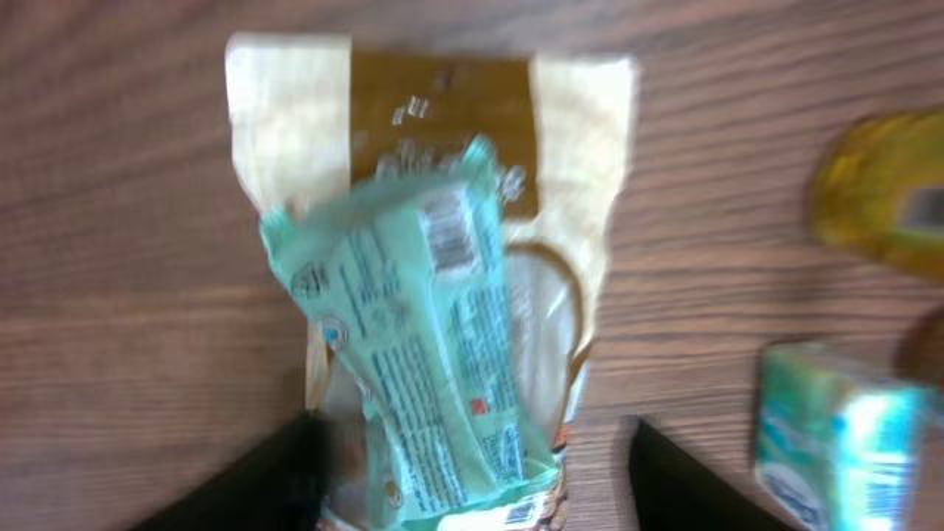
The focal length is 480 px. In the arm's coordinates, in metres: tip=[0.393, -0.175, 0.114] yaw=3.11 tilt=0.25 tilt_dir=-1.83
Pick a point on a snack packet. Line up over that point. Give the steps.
Snack packet: pixel (348, 115)
Where the gripper would land: (460, 329)
Offset right in the picture ≈ -0.041 m
Offset up in the picture ≈ 0.069 m
Picture right, in the arm's axes = (cos(yaw), sin(yaw)) = (cos(3.11), sin(3.11)) = (-1.000, 0.032)
Picture up, in the arm's axes = (-sin(yaw), cos(yaw)) = (-0.032, -1.000)
Move = offset right · picture right + offset up · picture up = -0.041 · (-1.000, 0.032) + 0.069 · (-0.032, -1.000) = (0.039, -0.070) m
Goal = tip + move = (0.393, -0.175) + (0.039, -0.070) = (0.432, -0.245) m
Distance to move = √(0.039² + (-0.070)²) = 0.080 m
Lined up to begin with (within 0.02 m)? 0.080 ≥ 0.02, so no
